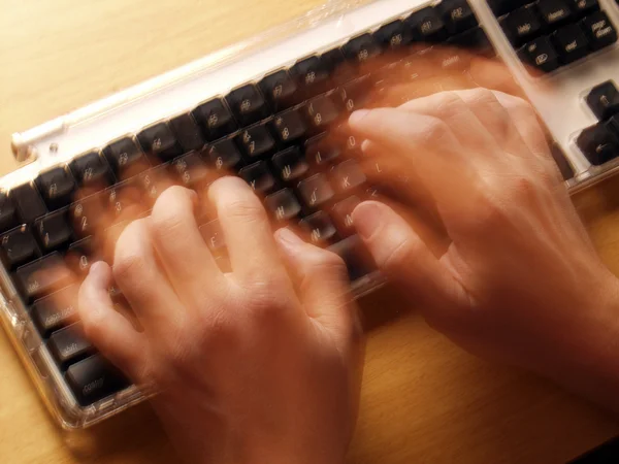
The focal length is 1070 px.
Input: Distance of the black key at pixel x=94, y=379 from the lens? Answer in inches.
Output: 21.9 inches
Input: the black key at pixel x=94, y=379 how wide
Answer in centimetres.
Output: 3.0 centimetres
